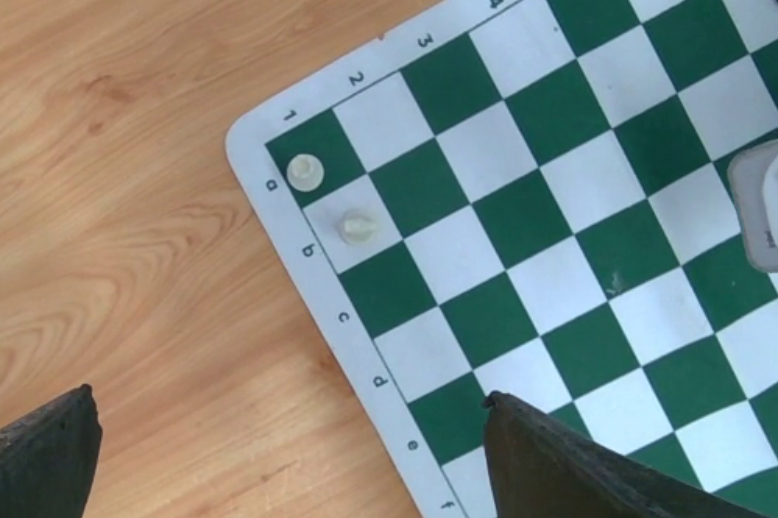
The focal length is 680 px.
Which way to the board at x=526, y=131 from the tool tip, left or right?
right
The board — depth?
326 millimetres
